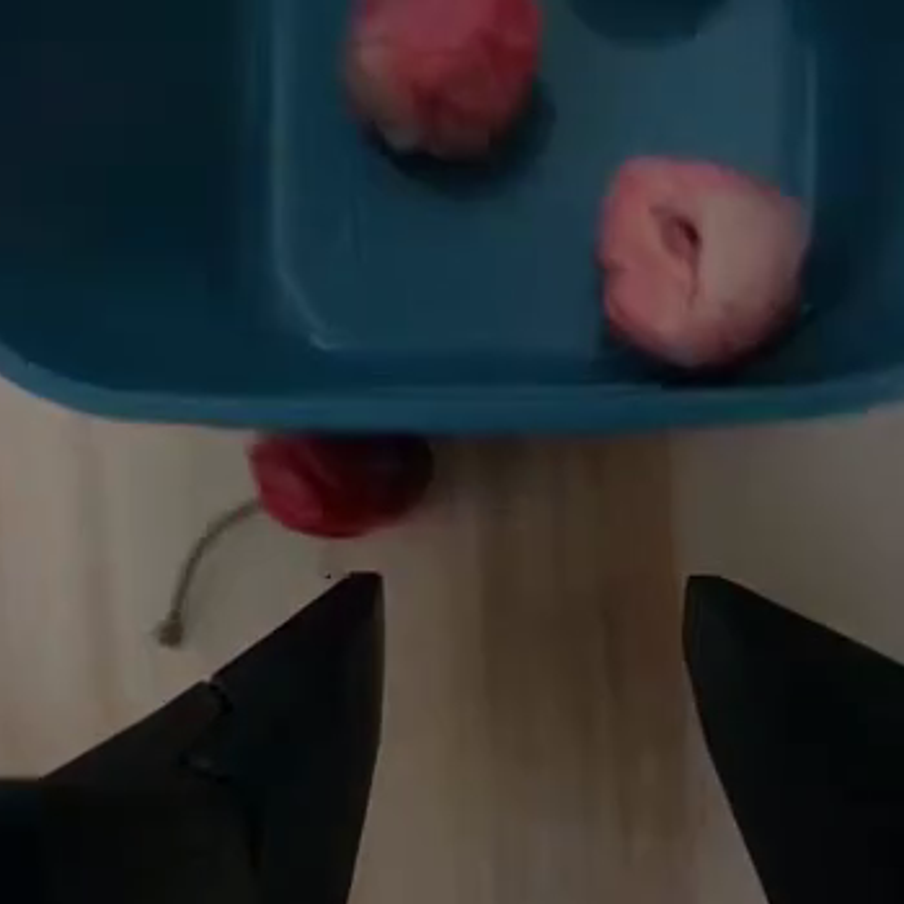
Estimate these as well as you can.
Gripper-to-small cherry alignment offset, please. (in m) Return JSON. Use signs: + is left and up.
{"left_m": 0.026, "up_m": 0.017}

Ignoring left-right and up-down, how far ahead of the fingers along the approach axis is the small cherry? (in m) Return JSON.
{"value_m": 0.006}

